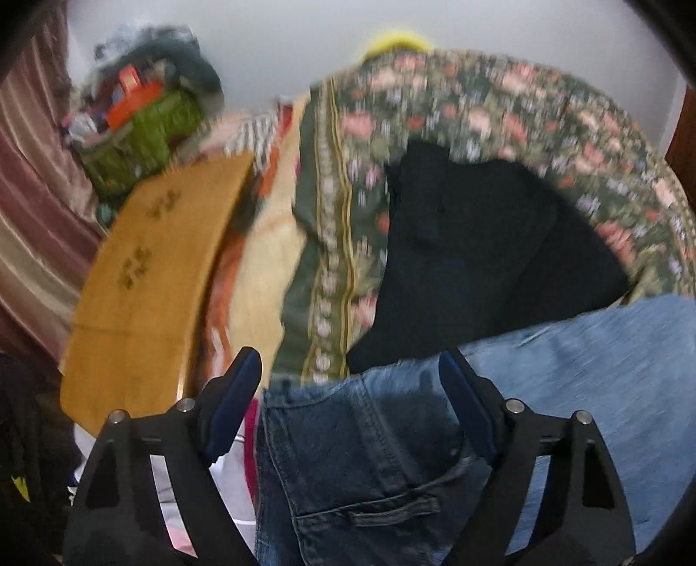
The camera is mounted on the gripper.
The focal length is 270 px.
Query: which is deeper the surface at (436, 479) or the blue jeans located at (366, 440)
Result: In this photo, of the surface at (436, 479) and the blue jeans located at (366, 440), the more distant one is the blue jeans located at (366, 440).
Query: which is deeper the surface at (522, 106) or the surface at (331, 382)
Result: In this photo, of the surface at (522, 106) and the surface at (331, 382), the more distant one is the surface at (522, 106).
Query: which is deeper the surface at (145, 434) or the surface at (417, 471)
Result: In this photo, of the surface at (145, 434) and the surface at (417, 471), the more distant one is the surface at (417, 471).
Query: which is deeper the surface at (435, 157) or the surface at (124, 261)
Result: In this photo, of the surface at (435, 157) and the surface at (124, 261), the more distant one is the surface at (124, 261).
